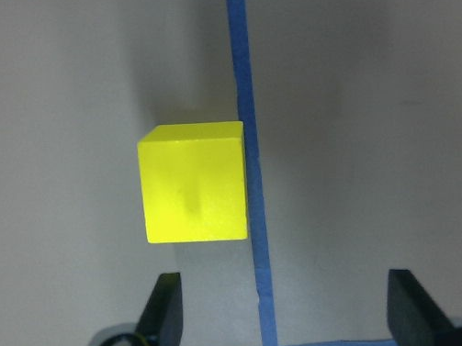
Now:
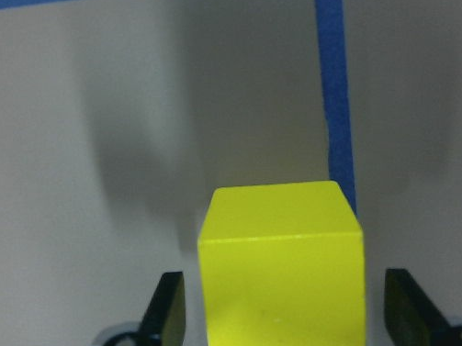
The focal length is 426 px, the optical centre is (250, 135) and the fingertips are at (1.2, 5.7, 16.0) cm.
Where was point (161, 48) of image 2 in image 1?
[120, 24]
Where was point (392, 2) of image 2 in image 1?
out of view
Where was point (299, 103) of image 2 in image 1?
[217, 65]
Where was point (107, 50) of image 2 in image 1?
[83, 25]
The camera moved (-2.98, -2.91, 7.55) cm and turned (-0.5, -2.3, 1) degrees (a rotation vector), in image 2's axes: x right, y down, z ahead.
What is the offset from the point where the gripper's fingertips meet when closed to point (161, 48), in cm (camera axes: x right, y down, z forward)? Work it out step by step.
In image 1: (120, 24)
Lens distortion: small
Without the rotation = (120, 24) rotated by (0.5, 2.3, -1) degrees = (136, 23)
Parallax in x = 136 - 161 = -25 px
Pixels from centre = 136 - 250 = -114 px
Depth = (focal length * move right - pixels from centre * move ahead) / parallax = (426 * (-2.98) - (-114) * 7.55) / (-25) = (-1269.48 - (-860.7)) / (-25) = -408.78 / (-25) = 16.4 cm
Right of the camera = (x - centre x) * depth / focal length = (161 - 250) * 16.4 / 426 = -3.4 cm
Down from the camera = (y - centre y) * depth / focal length = (48 - 135) * 16.4 / 426 = -3.3 cm
Offset = (right, down, depth) - fingertips = (-3.4, -3.3, 16.4) - (1.2, 5.7, 16.0) = (-4.6, -9.0, 0.4) cm
Between the fingers? no
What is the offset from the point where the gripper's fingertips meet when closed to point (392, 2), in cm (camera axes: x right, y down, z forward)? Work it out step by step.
In image 1: out of view, so can't triangulate
Depth by eye ≈ 16.0 cm
Right of the camera = (x - centre x) * depth / focal length = (392 - 250) * 16.0 / 426 = 5.3 cm
Down from the camera = (y - centre y) * depth / focal length = (2 - 135) * 16.0 / 426 = -5.0 cm
Offset = (right, down, depth) - fingertips = (5.3, -5.0, 16.0) - (1.2, 5.7, 16.0) = (4.1, -10.7, 0.0) cm
Between the fingers? no
